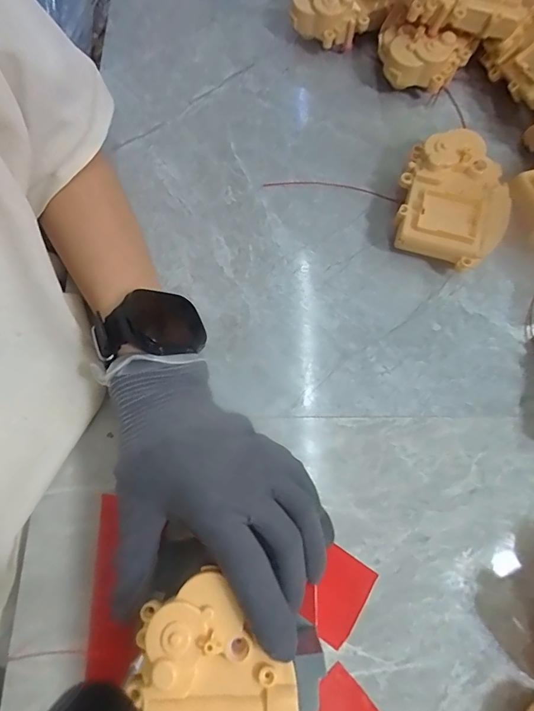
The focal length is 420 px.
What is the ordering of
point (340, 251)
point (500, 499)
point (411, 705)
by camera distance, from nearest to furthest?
point (411, 705) < point (500, 499) < point (340, 251)

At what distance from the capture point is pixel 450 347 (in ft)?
0.978

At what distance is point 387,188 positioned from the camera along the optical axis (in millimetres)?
327

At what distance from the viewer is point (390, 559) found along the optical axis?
0.256m

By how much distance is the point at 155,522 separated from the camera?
0.216 m

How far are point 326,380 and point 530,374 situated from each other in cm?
14.2

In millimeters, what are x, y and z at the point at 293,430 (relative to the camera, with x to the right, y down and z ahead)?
(18, 50, 279)

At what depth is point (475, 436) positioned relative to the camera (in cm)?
28.0

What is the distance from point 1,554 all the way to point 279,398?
0.193 m

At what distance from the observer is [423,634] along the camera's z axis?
0.245 metres

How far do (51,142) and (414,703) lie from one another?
1.220ft

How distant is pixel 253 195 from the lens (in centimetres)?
33.2

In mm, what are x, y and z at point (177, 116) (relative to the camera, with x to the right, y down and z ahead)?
(-77, -206, 366)

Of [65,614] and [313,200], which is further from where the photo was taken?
[313,200]

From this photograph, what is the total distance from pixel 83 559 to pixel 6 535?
5.1 cm

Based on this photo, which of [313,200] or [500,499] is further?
[313,200]

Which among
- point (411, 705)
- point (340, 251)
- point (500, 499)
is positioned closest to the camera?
point (411, 705)

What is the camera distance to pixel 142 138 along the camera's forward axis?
0.351 m

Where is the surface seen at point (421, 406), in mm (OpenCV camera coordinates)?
(104, 34, 286)

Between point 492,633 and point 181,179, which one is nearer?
point 492,633

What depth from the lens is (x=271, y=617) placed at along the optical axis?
0.189m

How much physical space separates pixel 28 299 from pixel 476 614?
1.022 ft

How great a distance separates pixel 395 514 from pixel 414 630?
64 millimetres
